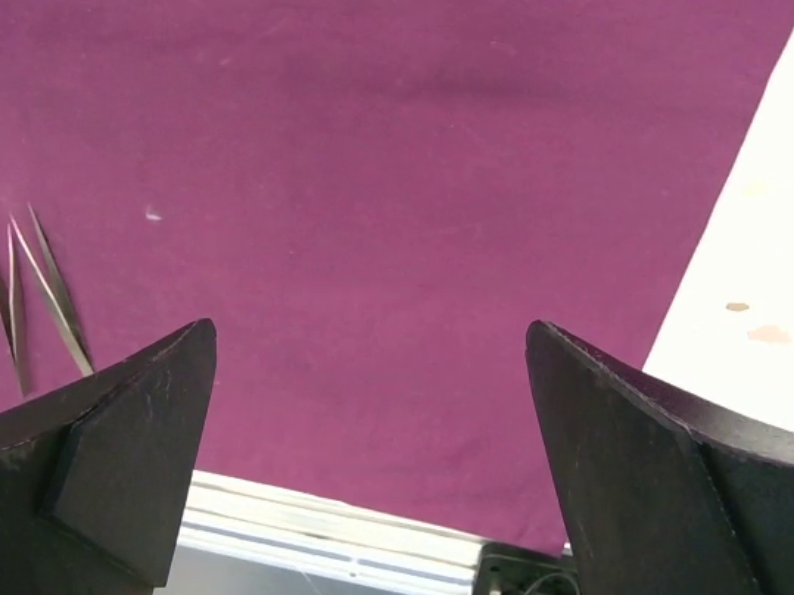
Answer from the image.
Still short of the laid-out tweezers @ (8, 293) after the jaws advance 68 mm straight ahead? Yes
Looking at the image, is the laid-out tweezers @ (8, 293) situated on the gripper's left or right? left
